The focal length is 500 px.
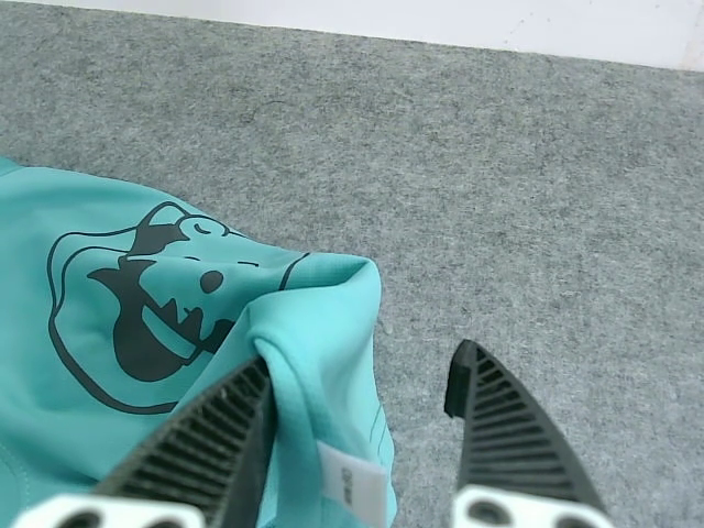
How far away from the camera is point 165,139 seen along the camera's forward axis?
316mm

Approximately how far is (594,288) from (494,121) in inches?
4.98

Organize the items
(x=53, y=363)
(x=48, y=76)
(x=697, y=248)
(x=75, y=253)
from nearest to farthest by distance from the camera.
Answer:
(x=53, y=363)
(x=75, y=253)
(x=697, y=248)
(x=48, y=76)

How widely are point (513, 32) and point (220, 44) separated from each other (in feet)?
0.677

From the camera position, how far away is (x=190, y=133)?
0.319 m

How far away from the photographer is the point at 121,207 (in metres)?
0.266

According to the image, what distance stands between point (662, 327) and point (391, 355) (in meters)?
0.145

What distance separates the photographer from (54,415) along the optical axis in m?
0.203

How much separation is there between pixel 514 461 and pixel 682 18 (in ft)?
1.219

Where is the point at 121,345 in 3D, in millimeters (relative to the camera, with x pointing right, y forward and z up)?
(-96, 217, -38)

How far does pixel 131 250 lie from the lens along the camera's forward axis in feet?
0.820

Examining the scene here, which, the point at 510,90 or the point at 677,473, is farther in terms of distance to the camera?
the point at 510,90

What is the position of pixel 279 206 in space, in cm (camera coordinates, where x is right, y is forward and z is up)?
(-3.8, 29.4, 3.1)

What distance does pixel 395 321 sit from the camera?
0.261 metres

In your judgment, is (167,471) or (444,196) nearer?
(167,471)

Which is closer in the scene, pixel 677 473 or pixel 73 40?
pixel 677 473

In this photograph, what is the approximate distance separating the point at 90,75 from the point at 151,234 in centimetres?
15.6

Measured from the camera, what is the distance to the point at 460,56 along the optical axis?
1.174 ft

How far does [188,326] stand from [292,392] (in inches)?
4.60

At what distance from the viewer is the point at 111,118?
0.323m

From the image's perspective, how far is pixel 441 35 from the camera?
0.359 m

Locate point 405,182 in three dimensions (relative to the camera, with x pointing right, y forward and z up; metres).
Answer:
(0.038, 0.305, 0.047)

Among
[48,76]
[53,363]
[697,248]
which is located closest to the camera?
[53,363]
